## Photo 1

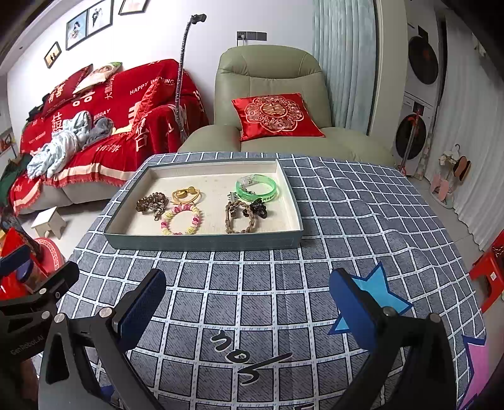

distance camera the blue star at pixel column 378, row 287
20.0 cm

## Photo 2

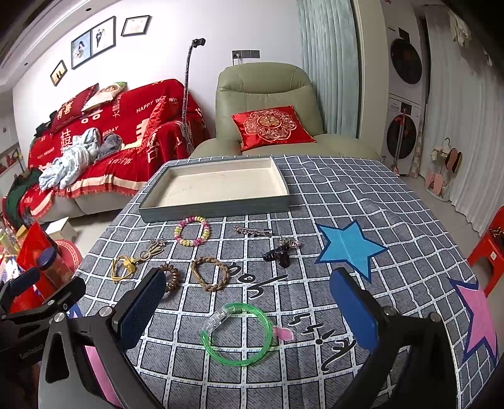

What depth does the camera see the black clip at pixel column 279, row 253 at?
25.6 cm

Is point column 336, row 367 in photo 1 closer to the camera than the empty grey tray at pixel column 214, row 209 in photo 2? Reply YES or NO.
YES

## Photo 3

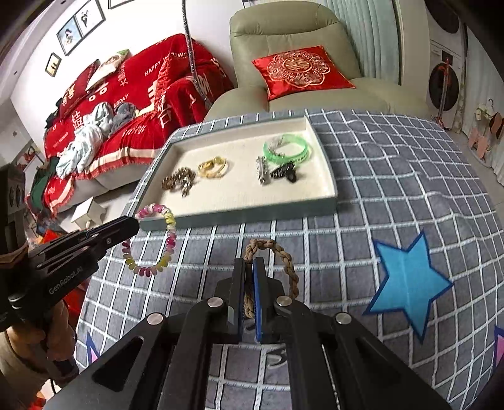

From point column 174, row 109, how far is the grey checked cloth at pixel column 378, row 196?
88.2 cm

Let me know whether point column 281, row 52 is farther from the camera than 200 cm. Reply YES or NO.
NO

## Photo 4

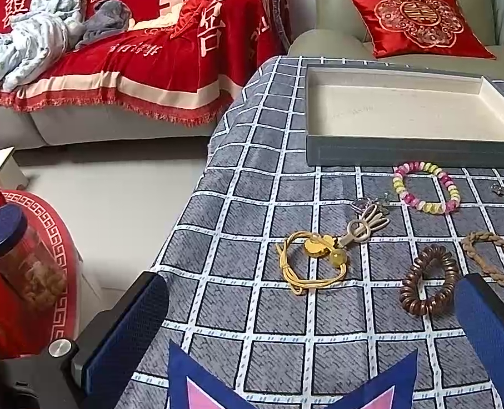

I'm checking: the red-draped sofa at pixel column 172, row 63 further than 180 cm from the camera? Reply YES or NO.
NO

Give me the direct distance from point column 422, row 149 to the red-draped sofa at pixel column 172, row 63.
89.5 cm

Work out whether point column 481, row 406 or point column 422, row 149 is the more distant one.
Point column 422, row 149

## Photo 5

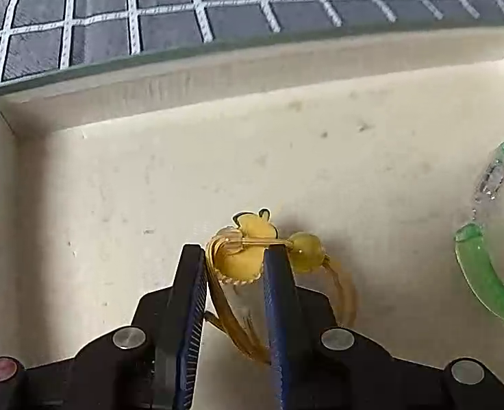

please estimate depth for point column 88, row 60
19.9 cm

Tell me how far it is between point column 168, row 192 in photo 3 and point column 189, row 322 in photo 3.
29.5 cm

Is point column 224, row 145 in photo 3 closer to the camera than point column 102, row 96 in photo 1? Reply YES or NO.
YES

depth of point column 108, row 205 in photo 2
111.5 cm

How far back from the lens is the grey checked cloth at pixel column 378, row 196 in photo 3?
21.9 cm

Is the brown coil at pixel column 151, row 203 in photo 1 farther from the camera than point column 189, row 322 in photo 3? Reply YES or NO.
YES

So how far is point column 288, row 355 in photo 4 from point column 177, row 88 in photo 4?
96.7 cm

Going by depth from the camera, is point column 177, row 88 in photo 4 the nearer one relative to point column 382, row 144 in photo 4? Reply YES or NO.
NO

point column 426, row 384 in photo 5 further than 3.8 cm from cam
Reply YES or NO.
YES

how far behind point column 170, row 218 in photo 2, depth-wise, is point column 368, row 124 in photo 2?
71.1 cm

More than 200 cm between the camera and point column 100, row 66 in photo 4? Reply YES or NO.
NO

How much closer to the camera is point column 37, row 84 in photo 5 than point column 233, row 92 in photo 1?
88.1 cm

